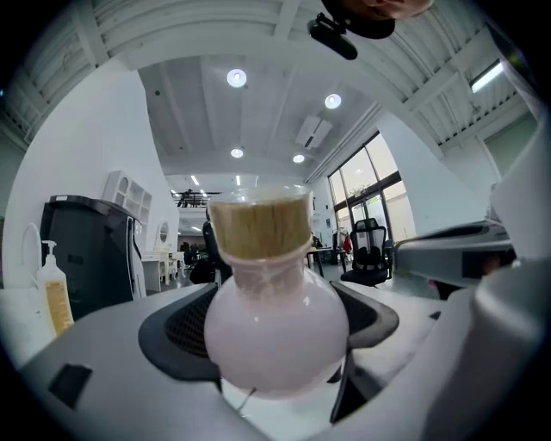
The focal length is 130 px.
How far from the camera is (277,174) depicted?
21.614ft

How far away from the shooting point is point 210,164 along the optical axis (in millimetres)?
5640

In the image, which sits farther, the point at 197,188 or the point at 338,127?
the point at 197,188

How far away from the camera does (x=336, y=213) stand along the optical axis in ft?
18.820

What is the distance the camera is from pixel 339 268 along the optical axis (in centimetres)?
411.3

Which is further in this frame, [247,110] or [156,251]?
[247,110]

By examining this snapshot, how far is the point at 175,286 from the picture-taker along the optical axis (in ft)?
7.347

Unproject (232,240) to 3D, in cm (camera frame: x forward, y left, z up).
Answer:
(6.1, 2.0, -1.0)

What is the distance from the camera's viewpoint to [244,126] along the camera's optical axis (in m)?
4.584

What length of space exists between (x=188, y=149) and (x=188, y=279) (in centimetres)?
573.1

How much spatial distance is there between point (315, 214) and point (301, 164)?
2.800m

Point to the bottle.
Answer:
(276, 332)

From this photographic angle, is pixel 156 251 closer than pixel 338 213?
Yes

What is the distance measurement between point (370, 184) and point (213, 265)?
16.965 feet

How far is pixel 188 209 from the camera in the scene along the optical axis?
525.9 cm

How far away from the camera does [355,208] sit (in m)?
4.651

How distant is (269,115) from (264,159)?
2211mm

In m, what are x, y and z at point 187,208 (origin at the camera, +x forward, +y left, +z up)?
(5.252, 3.986, 0.574)
